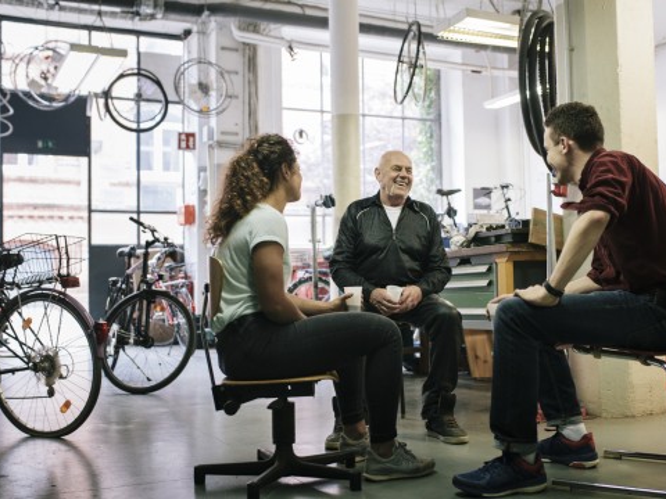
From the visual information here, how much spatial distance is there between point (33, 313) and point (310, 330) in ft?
5.37

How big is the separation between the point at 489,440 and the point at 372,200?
124 centimetres

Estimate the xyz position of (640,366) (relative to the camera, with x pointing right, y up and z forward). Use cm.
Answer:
(145, -55, 352)

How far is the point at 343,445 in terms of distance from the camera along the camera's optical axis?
266 cm

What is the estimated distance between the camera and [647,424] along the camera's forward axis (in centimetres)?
330

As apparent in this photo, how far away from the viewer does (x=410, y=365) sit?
5561 millimetres

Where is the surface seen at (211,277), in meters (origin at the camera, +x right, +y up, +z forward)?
(-0.36, -0.08, 2.26)

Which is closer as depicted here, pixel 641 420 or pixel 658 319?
pixel 658 319

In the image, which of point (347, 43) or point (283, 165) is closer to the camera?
point (283, 165)

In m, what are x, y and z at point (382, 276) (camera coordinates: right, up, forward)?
(0.23, -0.12, 3.49)

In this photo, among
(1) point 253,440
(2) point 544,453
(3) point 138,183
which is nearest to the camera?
(2) point 544,453

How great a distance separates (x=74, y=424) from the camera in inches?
132

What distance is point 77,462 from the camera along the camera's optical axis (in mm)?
2899

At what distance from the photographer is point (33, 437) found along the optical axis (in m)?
3.41

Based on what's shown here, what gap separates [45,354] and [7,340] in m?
0.18

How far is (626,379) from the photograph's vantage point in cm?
349

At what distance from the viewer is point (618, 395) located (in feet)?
11.5

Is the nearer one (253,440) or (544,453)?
(544,453)

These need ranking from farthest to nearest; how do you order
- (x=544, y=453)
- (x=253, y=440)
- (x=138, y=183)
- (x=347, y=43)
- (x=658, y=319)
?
1. (x=138, y=183)
2. (x=347, y=43)
3. (x=253, y=440)
4. (x=544, y=453)
5. (x=658, y=319)

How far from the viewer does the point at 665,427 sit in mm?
3228

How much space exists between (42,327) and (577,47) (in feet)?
9.34

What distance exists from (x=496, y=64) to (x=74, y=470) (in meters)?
11.0

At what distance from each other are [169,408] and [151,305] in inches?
34.9
